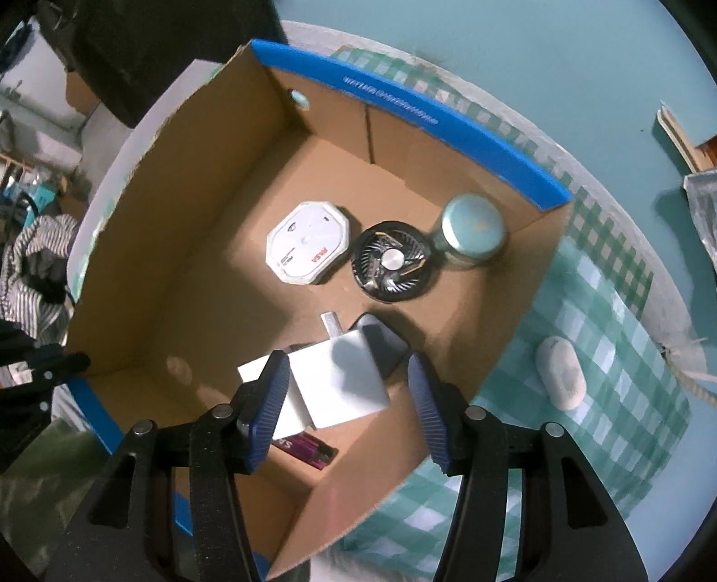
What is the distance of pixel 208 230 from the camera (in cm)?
23.1

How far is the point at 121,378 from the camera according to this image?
190mm

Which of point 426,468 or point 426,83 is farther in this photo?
point 426,83

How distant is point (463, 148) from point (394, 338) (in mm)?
125

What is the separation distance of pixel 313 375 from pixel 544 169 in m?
0.693

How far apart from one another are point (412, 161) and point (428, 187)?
29 millimetres

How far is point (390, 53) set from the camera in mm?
558

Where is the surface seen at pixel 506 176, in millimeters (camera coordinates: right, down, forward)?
(81, -62, 128)

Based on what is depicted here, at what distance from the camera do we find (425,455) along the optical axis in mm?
106

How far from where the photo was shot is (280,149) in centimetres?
23.4

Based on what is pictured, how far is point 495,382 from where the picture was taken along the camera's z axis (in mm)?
212

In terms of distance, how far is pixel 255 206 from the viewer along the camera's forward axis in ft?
0.763

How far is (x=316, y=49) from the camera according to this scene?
0.670 meters

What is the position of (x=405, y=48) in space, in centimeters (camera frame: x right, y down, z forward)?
(13.1, -62.9, 52.3)

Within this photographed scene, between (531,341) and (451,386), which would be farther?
(531,341)

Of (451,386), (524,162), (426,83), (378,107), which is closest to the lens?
(451,386)

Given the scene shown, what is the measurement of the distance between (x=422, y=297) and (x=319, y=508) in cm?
18.4

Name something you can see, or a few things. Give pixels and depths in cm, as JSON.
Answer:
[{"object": "black round fan", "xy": [392, 262], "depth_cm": 19.4}, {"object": "octagonal white carton", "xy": [310, 242], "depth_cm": 20.6}, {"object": "white oval pebble-shaped case", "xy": [561, 378], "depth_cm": 18.2}, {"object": "white charger cube", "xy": [347, 380], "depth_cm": 15.6}, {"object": "green metal tin", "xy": [472, 230], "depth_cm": 15.7}]
